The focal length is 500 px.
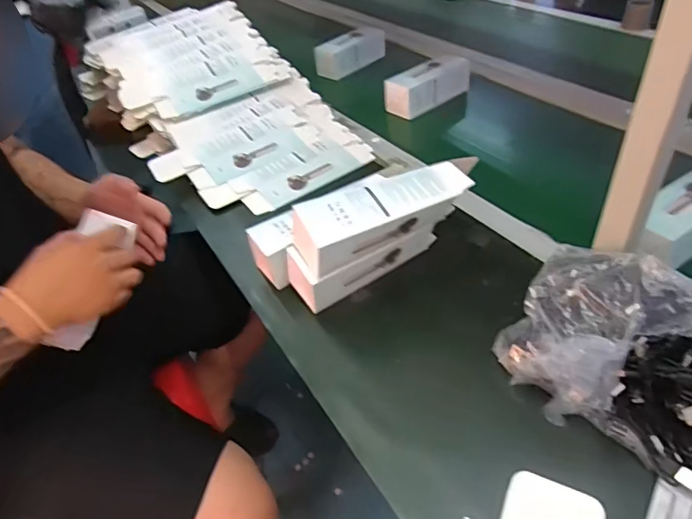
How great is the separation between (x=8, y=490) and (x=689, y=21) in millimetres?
818

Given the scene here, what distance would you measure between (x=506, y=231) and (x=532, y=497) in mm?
375

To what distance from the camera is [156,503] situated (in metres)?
0.61

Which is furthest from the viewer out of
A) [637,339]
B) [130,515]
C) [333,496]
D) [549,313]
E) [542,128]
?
[333,496]

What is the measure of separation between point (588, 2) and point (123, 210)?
1.72 meters

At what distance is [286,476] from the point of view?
123.7 centimetres

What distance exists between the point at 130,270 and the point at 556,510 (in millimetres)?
510

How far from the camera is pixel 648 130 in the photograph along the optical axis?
1.378ft

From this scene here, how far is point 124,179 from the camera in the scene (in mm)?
685

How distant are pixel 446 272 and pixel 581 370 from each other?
259mm

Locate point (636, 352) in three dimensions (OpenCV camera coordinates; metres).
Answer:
(0.227, 0.072, 0.392)

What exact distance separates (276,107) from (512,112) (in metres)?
0.46

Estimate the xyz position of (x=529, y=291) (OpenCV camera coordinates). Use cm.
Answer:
(17.6, 3.1, 48.1)

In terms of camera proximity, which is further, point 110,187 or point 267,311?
point 110,187

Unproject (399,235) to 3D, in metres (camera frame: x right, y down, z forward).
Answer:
(0.057, -0.026, 0.537)

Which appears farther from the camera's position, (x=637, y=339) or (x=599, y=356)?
(x=637, y=339)

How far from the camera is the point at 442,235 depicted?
0.64 meters

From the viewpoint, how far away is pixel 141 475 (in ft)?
2.01

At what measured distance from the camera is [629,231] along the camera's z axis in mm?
476

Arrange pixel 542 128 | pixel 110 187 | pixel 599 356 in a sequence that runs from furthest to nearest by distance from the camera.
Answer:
1. pixel 542 128
2. pixel 110 187
3. pixel 599 356

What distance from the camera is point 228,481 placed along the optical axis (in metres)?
0.61

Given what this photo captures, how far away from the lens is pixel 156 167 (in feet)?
2.66

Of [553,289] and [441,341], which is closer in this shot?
[553,289]
